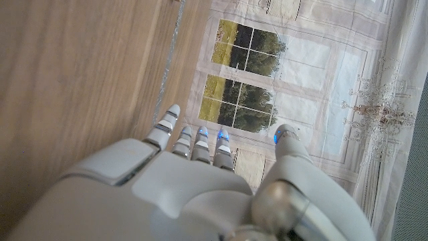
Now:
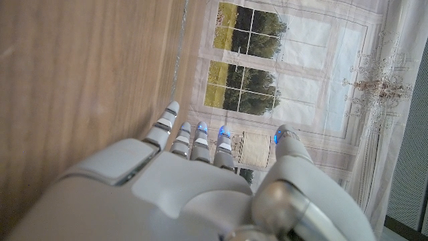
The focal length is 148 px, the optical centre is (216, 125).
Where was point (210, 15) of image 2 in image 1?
[211, 30]
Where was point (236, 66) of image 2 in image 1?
[233, 82]
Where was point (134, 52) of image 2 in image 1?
[97, 62]
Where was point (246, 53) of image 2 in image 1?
[244, 69]
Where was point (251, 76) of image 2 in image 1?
[248, 92]
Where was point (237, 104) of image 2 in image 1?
[232, 119]
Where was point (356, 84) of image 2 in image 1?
[355, 108]
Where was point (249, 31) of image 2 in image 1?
[248, 49]
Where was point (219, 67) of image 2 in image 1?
[215, 82]
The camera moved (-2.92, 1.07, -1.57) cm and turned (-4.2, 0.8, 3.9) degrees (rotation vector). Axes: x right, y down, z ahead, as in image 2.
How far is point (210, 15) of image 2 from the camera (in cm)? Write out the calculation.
Same point in image 1: (211, 30)
Lens distortion: small, but non-square pixels can throw off triangulation
Depth by eye ~ 52.8 cm
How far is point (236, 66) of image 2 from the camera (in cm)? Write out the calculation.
Same point in image 1: (233, 82)
Lens distortion: small, but non-square pixels can throw off triangulation
Depth by eye ~ 53.9 cm
